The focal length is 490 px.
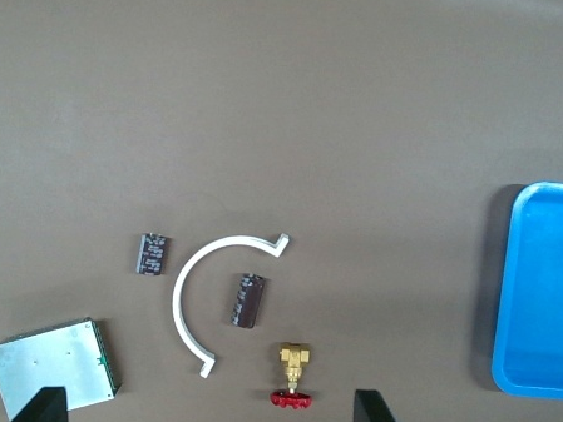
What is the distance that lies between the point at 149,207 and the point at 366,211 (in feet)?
0.876

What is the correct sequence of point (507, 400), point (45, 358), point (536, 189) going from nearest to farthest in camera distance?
point (45, 358), point (536, 189), point (507, 400)

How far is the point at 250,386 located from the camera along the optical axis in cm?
60.5

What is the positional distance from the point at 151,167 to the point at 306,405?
0.342 meters

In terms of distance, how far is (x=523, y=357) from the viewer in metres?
0.637

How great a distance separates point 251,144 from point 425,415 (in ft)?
1.349

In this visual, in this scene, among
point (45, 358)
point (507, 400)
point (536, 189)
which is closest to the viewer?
point (45, 358)

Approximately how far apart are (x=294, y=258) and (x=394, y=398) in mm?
224

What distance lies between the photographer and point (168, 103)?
1.915ft

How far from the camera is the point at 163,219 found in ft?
1.928

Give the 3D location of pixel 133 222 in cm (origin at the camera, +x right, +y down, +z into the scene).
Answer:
(-18.2, 1.4, 58.4)

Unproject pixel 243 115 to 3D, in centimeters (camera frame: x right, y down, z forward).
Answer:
(-4.7, -11.5, 59.4)

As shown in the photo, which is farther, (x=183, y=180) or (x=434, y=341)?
(x=434, y=341)

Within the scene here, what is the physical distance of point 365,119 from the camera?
1.997ft

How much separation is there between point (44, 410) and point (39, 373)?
1.613 ft

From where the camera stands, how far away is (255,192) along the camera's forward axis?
1.961 ft

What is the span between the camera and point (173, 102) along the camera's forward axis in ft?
1.917

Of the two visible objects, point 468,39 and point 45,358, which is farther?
point 468,39

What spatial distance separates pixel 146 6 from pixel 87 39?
0.081 metres

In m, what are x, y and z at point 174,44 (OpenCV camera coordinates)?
(-0.129, -0.200, 0.582)

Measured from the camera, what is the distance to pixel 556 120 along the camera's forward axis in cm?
63.3

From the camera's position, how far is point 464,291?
62.8 cm

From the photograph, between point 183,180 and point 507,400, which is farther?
point 507,400
